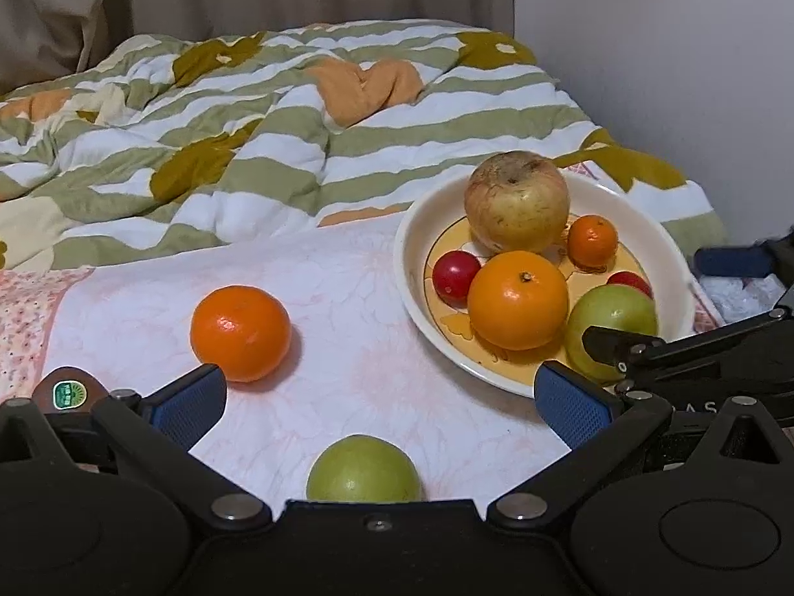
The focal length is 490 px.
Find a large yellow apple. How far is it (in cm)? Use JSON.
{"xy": [516, 202], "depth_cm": 28.9}
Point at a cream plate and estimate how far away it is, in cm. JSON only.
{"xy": [675, 260], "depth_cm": 28.8}
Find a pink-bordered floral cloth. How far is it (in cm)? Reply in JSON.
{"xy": [354, 325], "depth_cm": 30.0}
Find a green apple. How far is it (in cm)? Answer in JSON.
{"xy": [619, 308], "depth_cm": 23.5}
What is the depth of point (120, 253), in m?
0.599
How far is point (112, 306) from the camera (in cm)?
31.1
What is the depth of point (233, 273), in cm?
33.4
